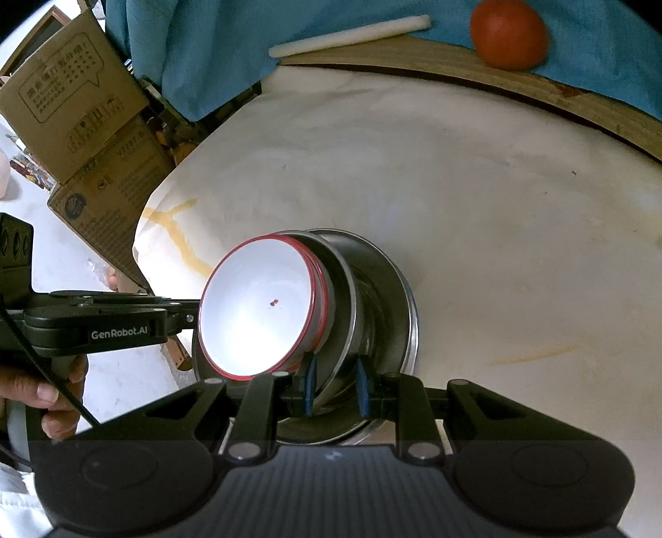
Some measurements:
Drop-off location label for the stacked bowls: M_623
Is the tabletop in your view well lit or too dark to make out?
Well lit
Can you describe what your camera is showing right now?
A gripper is over a pale tabletop with a stack of metal dishes and red-rimmed white bowls, while a hand holds a second black device at the left and cardboard boxes sit beyond the table.
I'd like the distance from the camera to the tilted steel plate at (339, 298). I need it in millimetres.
151 mm
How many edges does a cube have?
A cube has 12 edges.
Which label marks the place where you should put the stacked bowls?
M_623
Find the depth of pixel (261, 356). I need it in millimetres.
151 mm
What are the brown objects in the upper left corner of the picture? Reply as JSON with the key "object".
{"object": "cardboard boxes"}
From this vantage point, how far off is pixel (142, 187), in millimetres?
402 mm
